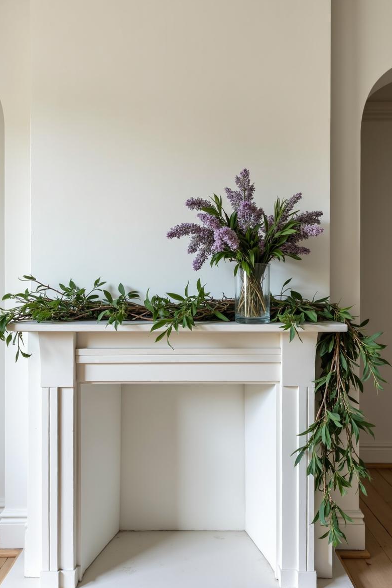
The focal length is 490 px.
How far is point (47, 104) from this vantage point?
2050 millimetres

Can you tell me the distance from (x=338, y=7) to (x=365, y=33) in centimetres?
17

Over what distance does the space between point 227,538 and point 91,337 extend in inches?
43.9

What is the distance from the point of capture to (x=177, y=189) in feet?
6.76

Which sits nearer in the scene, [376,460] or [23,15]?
[23,15]

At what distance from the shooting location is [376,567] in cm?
205

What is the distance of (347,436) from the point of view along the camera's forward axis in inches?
84.3

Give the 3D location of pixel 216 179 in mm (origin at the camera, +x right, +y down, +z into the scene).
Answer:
(85, -484, 2062)

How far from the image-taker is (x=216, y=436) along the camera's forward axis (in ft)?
7.36

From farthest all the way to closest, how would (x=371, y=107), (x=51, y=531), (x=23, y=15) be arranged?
1. (x=371, y=107)
2. (x=23, y=15)
3. (x=51, y=531)

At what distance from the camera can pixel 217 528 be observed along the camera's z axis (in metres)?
2.25

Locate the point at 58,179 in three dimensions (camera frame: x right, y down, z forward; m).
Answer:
(-0.58, -0.48, 2.06)

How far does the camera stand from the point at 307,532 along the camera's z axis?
182 centimetres

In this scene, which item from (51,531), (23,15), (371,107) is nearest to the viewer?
(51,531)

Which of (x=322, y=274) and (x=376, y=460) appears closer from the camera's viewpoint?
(x=322, y=274)

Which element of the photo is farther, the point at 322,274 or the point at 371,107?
the point at 371,107

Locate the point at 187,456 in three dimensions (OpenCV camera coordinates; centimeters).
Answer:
(-4, 74, 224)

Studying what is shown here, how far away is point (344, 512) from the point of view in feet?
6.61

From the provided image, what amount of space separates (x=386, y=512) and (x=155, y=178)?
205 cm

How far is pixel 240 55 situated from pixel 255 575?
2.10 m

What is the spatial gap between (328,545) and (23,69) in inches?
93.1

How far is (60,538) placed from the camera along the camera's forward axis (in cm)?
182

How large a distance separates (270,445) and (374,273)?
1699 mm
